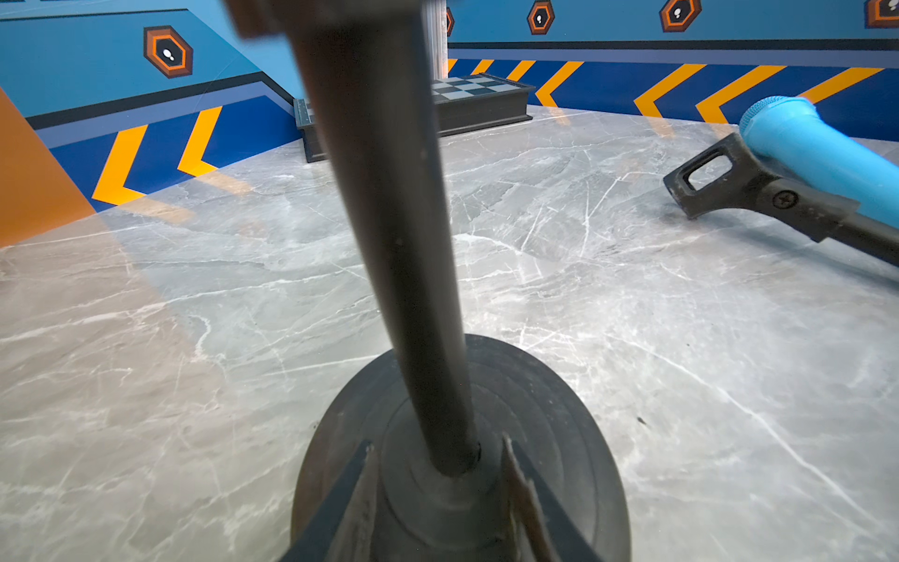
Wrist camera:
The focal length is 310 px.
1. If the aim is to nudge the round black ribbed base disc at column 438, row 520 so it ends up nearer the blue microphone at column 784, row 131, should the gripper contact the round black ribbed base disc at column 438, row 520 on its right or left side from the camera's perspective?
left
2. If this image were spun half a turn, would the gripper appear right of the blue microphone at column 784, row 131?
yes
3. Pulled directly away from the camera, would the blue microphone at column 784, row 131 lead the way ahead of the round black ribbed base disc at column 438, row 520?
yes
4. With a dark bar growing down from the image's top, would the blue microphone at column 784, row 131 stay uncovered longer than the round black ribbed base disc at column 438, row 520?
no
